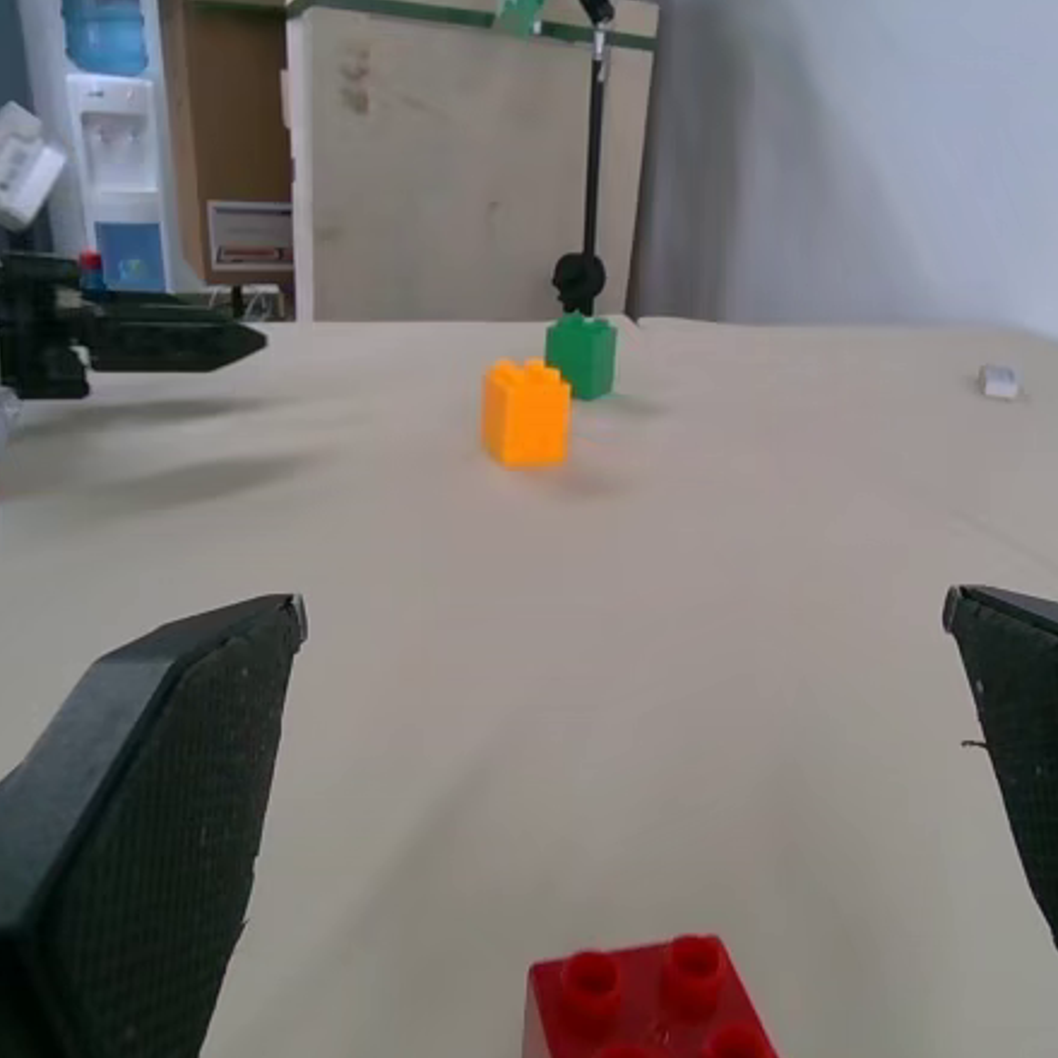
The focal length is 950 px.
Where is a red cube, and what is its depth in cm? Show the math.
Location: (660, 1054)
Endpoints: (527, 1030), (765, 1030)
Size in pixels = 765 - 527 = 238 px
Physical size: about 3.5 cm
Distance = focal length * physical size / size in pixels = 950 * 3.5 / 238 = 14.0 cm
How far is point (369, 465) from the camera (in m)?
0.428
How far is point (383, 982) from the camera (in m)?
0.179
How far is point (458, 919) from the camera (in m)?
0.196
